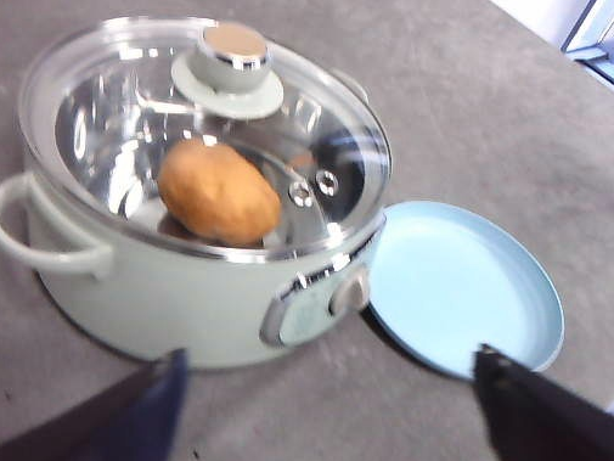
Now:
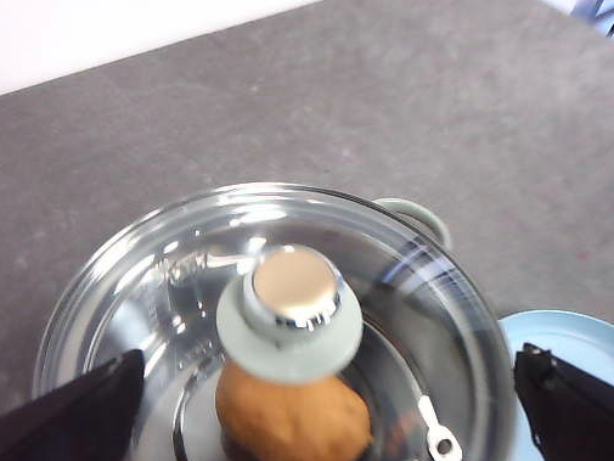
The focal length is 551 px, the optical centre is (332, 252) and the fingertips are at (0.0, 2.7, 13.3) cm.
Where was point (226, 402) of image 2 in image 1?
[168, 172]
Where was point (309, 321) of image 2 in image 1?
[241, 64]
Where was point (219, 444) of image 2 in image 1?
[155, 223]
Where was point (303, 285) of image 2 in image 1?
[241, 47]
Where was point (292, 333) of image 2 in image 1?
[227, 74]
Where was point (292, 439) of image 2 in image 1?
[216, 198]
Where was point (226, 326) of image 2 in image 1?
[179, 76]
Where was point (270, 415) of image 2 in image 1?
[201, 177]
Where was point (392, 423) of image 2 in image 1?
[294, 216]
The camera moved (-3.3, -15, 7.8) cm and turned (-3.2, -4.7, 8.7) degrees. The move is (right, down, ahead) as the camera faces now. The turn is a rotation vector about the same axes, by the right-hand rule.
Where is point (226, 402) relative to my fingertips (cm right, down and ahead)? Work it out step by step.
Match in image 1: (168, 172)
Lens distortion: small
Without the rotation = (168, 172) rotated by (3.2, 4.7, -8.7) degrees = (203, 165)
Shift in y = 165 − 402 = -237 px
Pixels from centre = 165 − 252 = -87 px
Depth = (focal length × move down − pixels from centre × move ahead) / shift = (551 × (-15) − (-87) × 7.8) / (-237) = (-8265 − (-678.6)) / (-237) = -7586.4 / (-237) = 32.0 cm
Right of the camera = (x − centre x) × depth / focal length = (226 − 332) × 32.0 / 551 = -6.2 cm
Down from the camera = (y − centre y) × depth / focal length = (402 − 252) × 32.0 / 551 = 8.7 cm
Offset = (right, down, depth) − fingertips = (-6.2, 8.7, 32.0) − (0.0, 2.7, 13.3) = (-6.2, 6.0, 18.7) cm
Would closing now pinch that exact spot? no
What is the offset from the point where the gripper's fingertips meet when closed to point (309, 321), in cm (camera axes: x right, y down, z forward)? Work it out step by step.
Match in image 1: (241, 64)
Lens distortion: small
Without the rotation = (241, 64) rotated by (3.2, 4.7, -8.7) degrees = (256, 44)
Shift in y = 44 − 321 = -277 px
Pixels from centre = 44 − 252 = -208 px
Depth = (focal length × move down − pixels from centre × move ahead) / shift = (551 × (-15) − (-208) × 7.8) / (-277) = (-8265 − (-1622.4)) / (-277) = -6642.6 / (-277) = 24.0 cm
Right of the camera = (x − centre x) × depth / focal length = (309 − 332) × 24.0 / 551 = -1.0 cm
Down from the camera = (y − centre y) × depth / focal length = (321 − 252) × 24.0 / 551 = 3.0 cm
Offset = (right, down, depth) − fingertips = (-1.0, 3.0, 24.0) − (0.0, 2.7, 13.3) = (-1.0, 0.3, 10.7) cm
Would closing now pinch that exact spot? no
